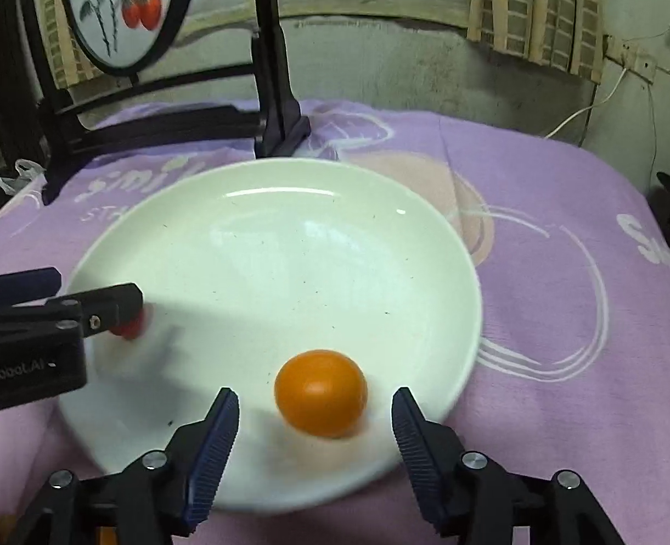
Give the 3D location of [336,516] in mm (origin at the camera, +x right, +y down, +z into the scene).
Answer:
(2, 105, 119)

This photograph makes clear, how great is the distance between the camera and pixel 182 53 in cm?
80.7

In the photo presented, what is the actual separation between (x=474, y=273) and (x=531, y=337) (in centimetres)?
5.3

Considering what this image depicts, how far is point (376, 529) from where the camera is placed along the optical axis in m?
0.113

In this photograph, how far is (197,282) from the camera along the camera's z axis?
0.700ft

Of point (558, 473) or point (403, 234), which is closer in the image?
point (558, 473)

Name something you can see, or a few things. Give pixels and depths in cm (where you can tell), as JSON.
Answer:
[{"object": "tomato", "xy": [130, 326]}, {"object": "round painted screen", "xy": [122, 0]}, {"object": "orange", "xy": [320, 393], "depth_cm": 12.4}]

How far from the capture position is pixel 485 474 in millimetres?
65

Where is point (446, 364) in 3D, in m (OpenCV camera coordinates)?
(0.052, 0.041, 0.146)

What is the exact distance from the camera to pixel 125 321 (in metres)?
0.161

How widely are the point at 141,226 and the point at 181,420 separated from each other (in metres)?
0.160

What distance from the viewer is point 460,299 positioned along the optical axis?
0.560 ft

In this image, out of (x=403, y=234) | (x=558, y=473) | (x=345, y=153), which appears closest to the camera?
(x=558, y=473)

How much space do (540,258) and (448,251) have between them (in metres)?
0.084

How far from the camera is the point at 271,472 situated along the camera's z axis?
12.3cm

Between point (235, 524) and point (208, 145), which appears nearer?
point (235, 524)

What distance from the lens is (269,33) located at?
0.241 metres

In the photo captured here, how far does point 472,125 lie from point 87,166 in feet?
1.798
